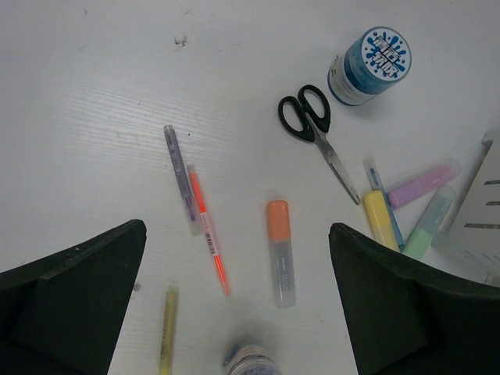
Coming at the thin orange-red pen at (195, 185) from the side opposite the scissors: is that the right or left in the camera image?
left
If you subtract the horizontal image position of the scissors from that of the thin orange-red pen at (195, 185), measured from the left edge, is the result positive?
no
For someone behind the camera facing the same way, is the purple pen at (443, 172) on their left-hand side?
no
